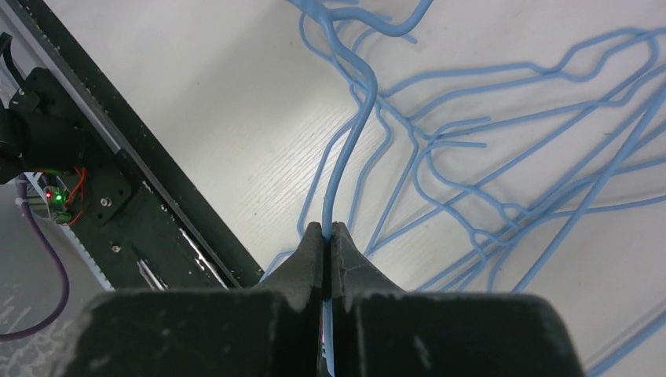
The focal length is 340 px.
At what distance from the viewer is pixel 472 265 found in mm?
294

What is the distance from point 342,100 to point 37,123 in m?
0.302

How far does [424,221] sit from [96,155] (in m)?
0.360

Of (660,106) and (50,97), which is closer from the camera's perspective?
(660,106)

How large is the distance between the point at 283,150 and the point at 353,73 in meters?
0.099

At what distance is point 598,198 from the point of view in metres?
0.269

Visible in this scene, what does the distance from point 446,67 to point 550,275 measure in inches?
7.68

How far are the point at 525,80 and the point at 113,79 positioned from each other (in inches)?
16.59

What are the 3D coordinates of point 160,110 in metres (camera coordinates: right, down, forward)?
(-0.185, -0.086, 0.367)

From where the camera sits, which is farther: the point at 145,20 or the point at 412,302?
the point at 145,20

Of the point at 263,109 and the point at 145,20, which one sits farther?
the point at 145,20

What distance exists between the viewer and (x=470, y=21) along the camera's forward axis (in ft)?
0.944

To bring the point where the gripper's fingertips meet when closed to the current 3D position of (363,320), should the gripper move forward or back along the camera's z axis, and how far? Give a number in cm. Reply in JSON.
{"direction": "back", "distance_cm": 11.6}

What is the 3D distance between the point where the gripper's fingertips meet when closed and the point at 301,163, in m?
0.186

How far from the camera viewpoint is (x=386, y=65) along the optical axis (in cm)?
30.6

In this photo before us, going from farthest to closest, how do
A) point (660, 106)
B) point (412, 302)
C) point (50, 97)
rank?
1. point (50, 97)
2. point (660, 106)
3. point (412, 302)

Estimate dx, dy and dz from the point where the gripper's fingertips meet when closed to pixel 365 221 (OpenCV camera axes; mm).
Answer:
(33, 12, 166)

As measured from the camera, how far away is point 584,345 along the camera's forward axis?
27.5 centimetres

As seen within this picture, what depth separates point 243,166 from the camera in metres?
0.345

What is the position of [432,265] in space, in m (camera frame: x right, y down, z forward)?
(0.090, 0.068, 0.302)

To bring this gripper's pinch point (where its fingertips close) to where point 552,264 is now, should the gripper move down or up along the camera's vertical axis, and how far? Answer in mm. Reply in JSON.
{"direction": "down", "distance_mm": 45}

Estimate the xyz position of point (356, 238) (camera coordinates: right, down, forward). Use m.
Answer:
(0.024, 0.045, 0.318)

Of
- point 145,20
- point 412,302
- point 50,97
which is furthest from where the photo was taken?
point 50,97

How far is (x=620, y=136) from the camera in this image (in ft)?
0.867

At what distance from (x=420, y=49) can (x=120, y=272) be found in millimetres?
393

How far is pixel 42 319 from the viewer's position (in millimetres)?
408

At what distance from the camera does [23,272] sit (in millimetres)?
416
